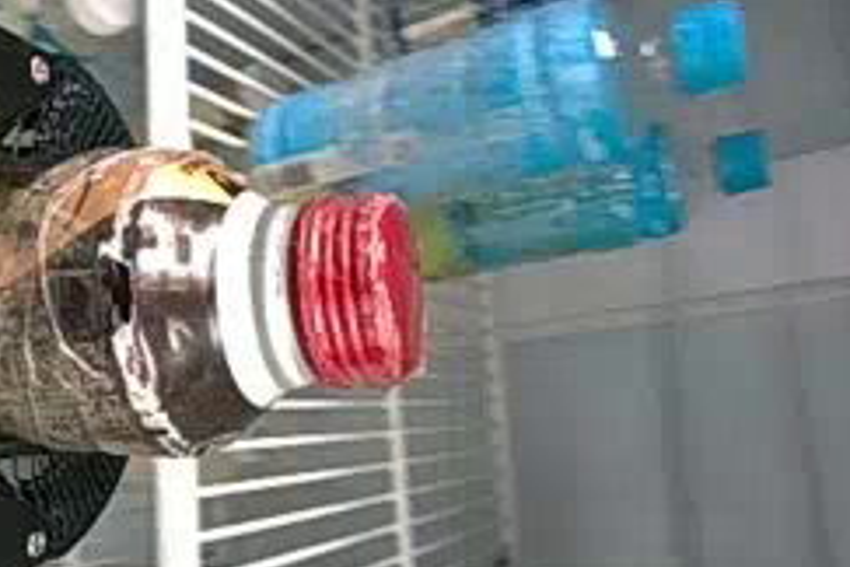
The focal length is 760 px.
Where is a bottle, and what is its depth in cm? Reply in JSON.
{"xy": [92, 309], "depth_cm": 13.0}
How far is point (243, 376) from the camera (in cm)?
14.0
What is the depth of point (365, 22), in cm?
47.1
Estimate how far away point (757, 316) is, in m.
0.510
